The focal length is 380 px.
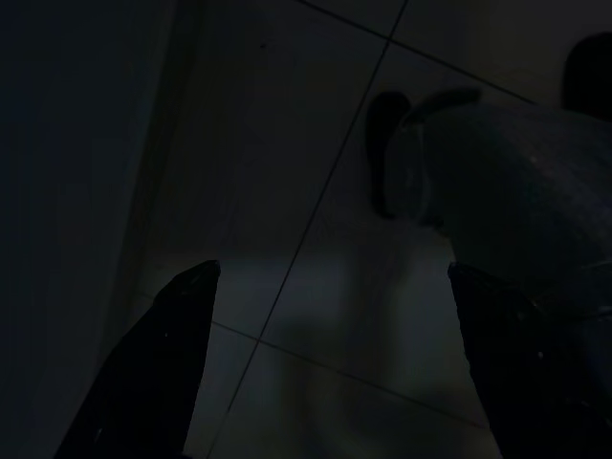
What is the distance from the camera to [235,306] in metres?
0.670

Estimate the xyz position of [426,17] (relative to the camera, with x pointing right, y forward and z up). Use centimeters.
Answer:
(15.7, 50.6, 28.7)

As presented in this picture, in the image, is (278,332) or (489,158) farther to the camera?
(278,332)

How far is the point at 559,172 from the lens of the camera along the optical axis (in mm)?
132

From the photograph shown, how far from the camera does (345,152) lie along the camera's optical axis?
0.566m

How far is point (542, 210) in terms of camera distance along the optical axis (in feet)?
0.416

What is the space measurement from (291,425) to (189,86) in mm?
664

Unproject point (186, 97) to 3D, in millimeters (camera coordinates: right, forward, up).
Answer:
(-169, 526, 188)

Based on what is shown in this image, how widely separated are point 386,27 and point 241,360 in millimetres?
592

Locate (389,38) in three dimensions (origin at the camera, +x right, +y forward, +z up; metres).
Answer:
(0.110, 0.519, 0.265)

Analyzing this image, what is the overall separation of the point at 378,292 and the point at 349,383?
0.679ft

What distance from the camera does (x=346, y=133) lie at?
0.558 metres

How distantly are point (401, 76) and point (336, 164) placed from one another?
0.152 metres

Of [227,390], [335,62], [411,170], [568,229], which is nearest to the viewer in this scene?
[568,229]

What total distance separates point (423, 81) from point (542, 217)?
1.502 ft

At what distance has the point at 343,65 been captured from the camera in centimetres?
52.5

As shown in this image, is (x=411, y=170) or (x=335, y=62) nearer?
(x=411, y=170)

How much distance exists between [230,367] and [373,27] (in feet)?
2.010

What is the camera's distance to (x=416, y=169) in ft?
0.873

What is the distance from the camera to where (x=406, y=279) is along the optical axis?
0.629m

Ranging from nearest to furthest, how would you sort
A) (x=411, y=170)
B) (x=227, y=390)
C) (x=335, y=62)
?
(x=411, y=170)
(x=335, y=62)
(x=227, y=390)

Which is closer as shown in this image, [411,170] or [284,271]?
[411,170]

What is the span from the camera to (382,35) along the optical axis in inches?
20.37
